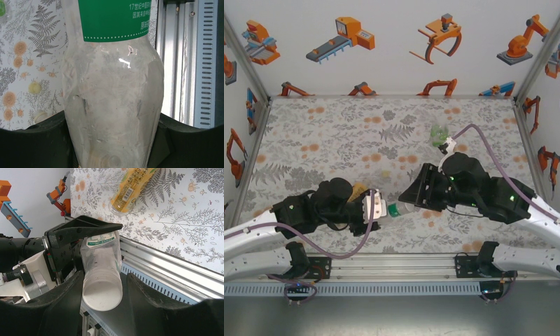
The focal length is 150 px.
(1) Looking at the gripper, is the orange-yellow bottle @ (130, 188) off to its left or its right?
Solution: right
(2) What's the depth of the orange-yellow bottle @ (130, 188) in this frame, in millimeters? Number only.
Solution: 369
